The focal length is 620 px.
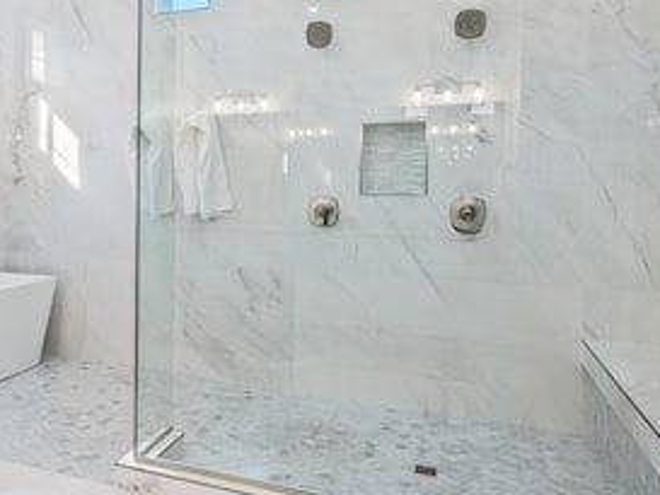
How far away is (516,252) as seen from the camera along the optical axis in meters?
2.90

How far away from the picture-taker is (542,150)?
2.76 m

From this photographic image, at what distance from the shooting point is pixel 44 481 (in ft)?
7.62

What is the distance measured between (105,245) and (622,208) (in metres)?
2.84

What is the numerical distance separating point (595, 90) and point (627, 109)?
0.13 metres

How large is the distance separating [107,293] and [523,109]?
8.78ft

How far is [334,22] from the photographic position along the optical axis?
117 inches

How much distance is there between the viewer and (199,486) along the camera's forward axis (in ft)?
7.42

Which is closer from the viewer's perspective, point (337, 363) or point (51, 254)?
point (337, 363)

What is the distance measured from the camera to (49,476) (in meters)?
2.36

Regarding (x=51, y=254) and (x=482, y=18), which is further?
(x=51, y=254)

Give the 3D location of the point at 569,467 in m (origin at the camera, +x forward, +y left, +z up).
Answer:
(2.76, -0.87, -0.84)

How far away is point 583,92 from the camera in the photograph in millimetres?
2748

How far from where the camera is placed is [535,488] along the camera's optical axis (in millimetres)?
2550

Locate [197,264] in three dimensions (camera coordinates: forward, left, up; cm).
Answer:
(305, 69, -8)

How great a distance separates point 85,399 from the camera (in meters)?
3.26

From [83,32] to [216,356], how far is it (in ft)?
7.60

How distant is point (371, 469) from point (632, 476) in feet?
2.78

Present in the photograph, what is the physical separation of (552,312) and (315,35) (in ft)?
5.34

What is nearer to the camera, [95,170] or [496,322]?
[496,322]

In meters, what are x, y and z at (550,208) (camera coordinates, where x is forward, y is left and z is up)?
(2.82, -0.85, 0.18)
